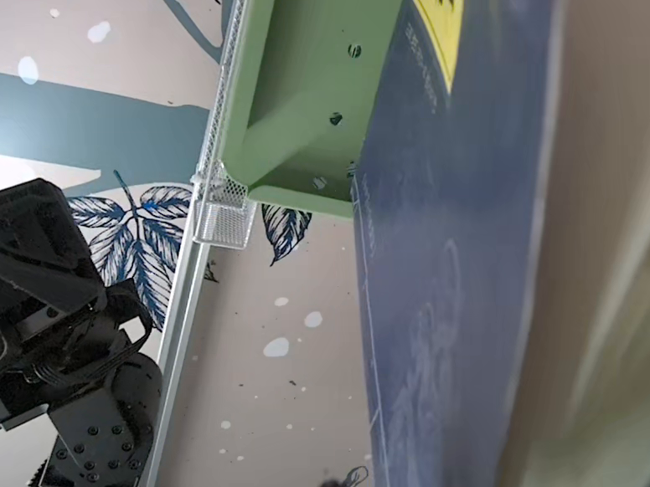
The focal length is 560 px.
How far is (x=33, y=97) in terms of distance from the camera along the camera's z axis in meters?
0.63

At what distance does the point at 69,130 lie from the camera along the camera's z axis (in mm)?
646

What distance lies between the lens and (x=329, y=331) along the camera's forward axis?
79.6 cm

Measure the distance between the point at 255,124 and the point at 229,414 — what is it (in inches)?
25.92

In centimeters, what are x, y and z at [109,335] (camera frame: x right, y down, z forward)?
(-14.1, 5.6, 43.4)

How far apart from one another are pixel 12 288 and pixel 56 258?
0.04m

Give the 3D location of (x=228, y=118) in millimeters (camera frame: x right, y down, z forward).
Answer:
(-37, -49, 242)

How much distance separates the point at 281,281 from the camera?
0.75 metres

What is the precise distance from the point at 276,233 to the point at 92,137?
21.8cm

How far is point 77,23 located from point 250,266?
12.13 inches

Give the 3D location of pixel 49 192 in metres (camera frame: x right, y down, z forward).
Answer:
(-0.136, -0.027, 0.324)

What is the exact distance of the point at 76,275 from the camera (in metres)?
0.31

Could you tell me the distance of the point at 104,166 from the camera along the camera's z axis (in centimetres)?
66.7

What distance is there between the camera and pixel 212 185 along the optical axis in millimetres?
641

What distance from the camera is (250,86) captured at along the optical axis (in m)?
0.23

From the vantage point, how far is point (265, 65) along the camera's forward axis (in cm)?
23.5
